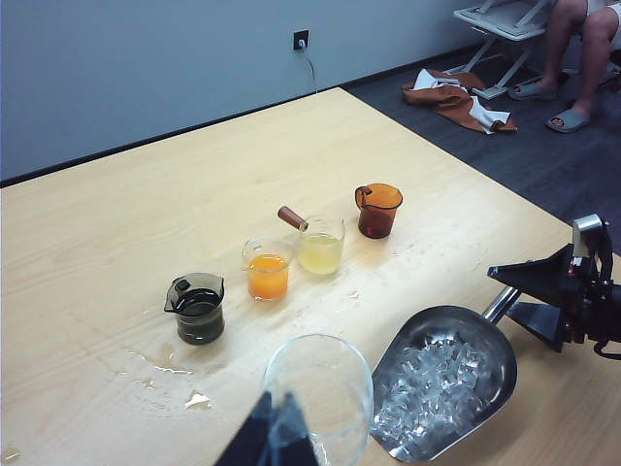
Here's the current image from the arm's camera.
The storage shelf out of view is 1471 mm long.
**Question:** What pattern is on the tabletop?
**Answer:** Pale wood grain

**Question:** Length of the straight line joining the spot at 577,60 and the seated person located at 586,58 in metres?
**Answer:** 0.77 m

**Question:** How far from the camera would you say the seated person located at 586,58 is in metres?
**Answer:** 2.42 m

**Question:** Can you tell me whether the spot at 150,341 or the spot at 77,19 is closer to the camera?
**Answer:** the spot at 150,341

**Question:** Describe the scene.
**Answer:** Several small cups of differently coloured liquids stand on a table, near an empty clear glass and a metal scoop full of ice. A dark robotic gripper is at the scoop's handle on the right, and another gripper is at the bottom near the clear glass. Someone's bare lower legs are visible in the background.

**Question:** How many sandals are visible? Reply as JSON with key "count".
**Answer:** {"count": 2}

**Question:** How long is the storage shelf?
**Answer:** The storage shelf is 1471 mm long.

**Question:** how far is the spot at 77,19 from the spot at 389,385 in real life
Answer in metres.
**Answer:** 1.69 m

